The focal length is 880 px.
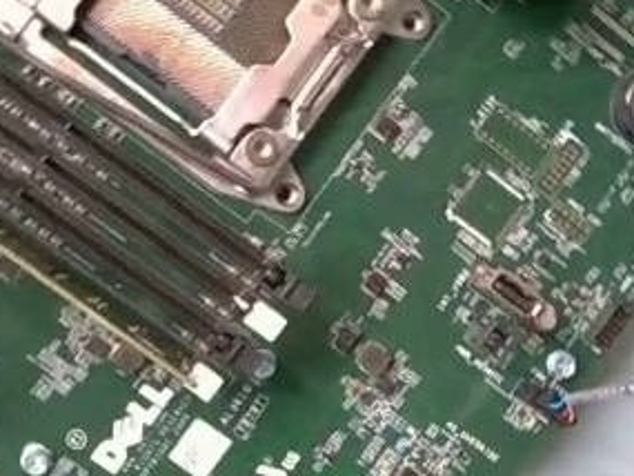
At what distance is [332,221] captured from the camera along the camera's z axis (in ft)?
0.76

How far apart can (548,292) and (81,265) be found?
12.4cm

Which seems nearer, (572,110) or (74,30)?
(74,30)

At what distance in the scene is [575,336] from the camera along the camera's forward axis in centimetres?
24.0

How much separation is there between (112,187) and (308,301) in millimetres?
58

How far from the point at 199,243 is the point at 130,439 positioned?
54mm

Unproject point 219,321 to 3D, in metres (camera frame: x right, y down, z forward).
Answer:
(-0.025, 0.021, 0.220)

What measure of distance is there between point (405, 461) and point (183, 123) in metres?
0.11

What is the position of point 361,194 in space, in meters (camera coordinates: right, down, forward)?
(0.012, -0.011, 0.231)

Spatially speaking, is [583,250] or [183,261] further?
[583,250]

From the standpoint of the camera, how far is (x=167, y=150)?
223 millimetres

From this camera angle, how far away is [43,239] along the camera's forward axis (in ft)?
0.71

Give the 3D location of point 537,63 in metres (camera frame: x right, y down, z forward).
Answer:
(0.059, -0.047, 0.237)

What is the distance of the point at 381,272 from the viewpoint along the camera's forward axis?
232 millimetres

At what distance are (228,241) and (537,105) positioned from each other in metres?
0.09

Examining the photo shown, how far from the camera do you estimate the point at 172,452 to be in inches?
8.86

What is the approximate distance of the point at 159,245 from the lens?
0.715ft

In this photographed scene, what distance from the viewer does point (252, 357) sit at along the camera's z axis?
0.687 feet

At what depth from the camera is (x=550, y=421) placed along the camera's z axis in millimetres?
239

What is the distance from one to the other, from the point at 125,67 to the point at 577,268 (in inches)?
5.15
